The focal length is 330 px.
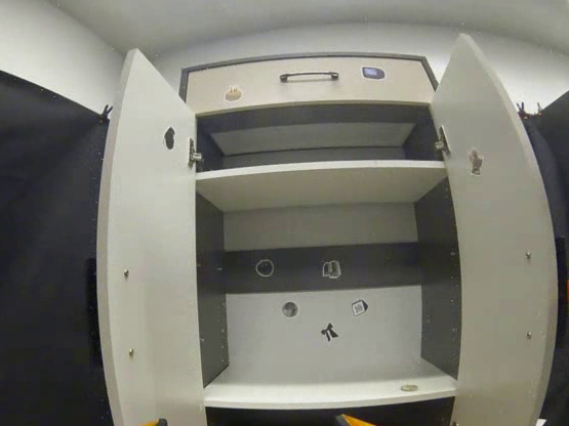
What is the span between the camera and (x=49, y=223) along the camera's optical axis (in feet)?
2.889

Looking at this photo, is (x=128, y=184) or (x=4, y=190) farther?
(x=4, y=190)

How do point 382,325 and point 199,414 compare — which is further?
point 382,325

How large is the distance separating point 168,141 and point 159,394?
0.421 m

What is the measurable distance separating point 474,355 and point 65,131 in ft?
4.430

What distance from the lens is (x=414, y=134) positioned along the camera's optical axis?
2.399 ft

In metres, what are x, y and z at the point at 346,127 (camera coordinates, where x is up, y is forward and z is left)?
(0.230, 0.742, -0.142)

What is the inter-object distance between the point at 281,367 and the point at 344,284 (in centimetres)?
29.1

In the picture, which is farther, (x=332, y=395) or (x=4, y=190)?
(x=4, y=190)

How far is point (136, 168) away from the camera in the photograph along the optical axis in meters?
0.388

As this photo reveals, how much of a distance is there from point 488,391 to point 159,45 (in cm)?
232.5

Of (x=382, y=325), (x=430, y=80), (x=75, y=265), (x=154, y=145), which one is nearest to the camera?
(x=154, y=145)

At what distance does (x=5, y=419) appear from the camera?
0.504 meters

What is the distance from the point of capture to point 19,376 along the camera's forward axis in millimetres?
622

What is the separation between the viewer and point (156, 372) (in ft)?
1.159

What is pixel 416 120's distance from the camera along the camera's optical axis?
0.673m

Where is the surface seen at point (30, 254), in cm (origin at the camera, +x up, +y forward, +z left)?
(-9.8, 79.0, 76.8)

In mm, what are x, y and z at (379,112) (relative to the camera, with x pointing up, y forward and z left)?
(246, 647, -197)

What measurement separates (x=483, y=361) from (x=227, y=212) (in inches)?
27.84

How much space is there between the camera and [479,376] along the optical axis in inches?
15.69

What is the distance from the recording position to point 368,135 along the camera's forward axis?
0.793 m

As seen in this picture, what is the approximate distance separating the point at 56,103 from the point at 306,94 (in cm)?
90.0

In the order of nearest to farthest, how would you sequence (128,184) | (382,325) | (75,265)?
(128,184)
(382,325)
(75,265)
